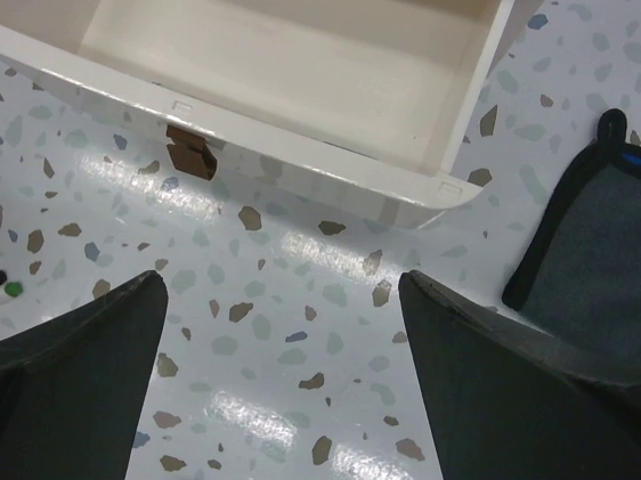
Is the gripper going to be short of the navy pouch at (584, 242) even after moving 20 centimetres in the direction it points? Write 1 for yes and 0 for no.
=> 0
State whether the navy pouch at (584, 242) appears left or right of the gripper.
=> Right.
